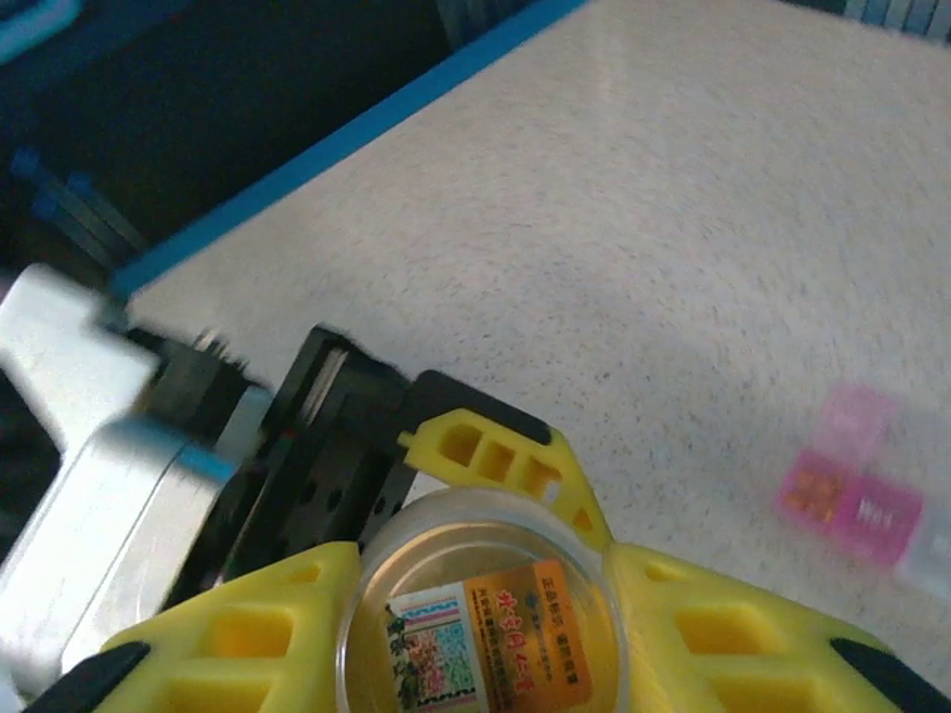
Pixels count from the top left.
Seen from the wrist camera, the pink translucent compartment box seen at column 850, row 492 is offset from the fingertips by eighteen centimetres to the right.
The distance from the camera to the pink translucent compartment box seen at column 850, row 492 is twenty-nine centimetres.
